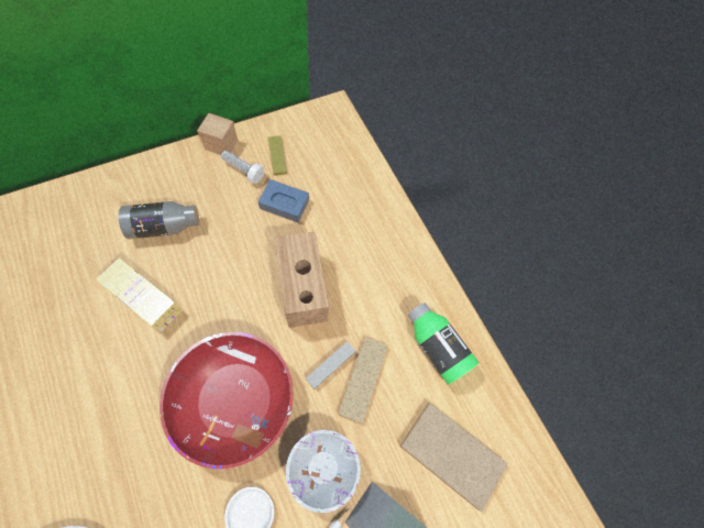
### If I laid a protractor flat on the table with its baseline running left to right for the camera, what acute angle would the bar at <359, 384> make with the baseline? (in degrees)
70

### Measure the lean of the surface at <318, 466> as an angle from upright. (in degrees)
90

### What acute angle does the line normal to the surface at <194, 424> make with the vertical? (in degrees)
35

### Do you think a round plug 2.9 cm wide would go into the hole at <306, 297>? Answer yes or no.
No

